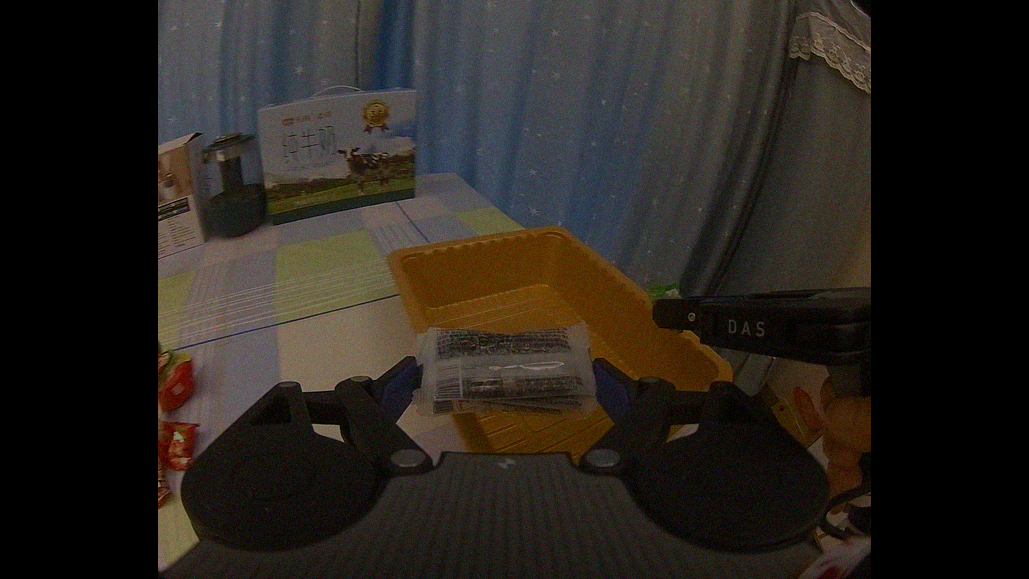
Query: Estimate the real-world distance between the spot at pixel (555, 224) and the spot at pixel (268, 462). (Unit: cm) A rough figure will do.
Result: 92
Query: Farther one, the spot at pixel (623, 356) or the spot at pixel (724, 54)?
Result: spot at pixel (724, 54)
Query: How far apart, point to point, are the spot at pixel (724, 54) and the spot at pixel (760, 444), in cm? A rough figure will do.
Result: 109
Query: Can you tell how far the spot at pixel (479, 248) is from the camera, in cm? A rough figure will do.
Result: 35
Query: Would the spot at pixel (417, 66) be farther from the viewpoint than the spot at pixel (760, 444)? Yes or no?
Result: yes
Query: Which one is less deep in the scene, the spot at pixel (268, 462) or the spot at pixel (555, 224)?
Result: spot at pixel (268, 462)
